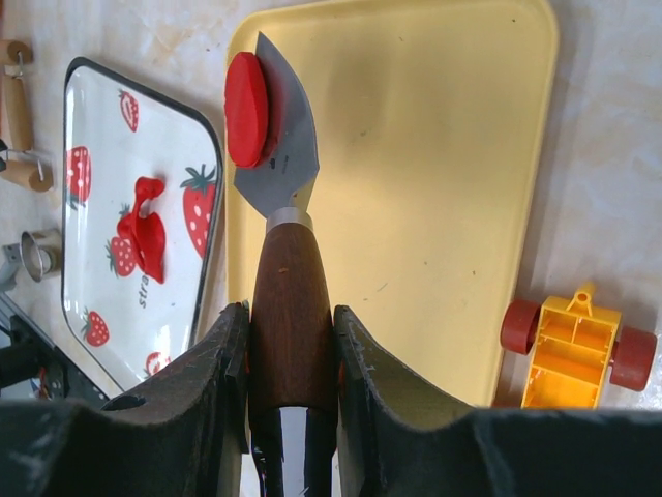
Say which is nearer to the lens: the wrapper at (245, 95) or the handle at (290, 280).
handle

